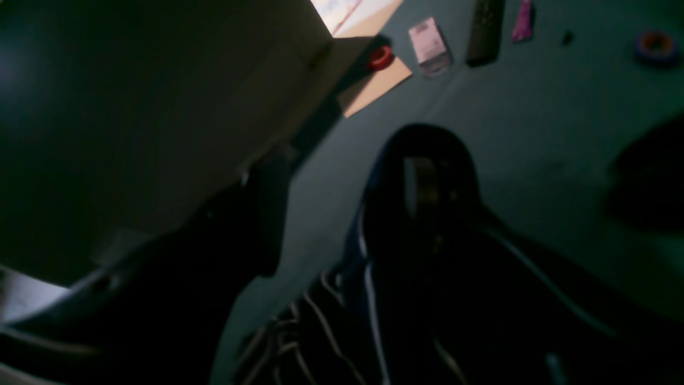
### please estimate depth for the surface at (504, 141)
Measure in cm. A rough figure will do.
Approximately 31 centimeters

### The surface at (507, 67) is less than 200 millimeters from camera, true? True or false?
False

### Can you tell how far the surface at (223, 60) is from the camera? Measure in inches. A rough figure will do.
Approximately 18 inches

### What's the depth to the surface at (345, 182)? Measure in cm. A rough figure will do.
Approximately 39 centimeters

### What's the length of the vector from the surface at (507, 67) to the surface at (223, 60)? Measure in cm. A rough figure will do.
Approximately 40 centimeters

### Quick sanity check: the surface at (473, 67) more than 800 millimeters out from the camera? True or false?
False

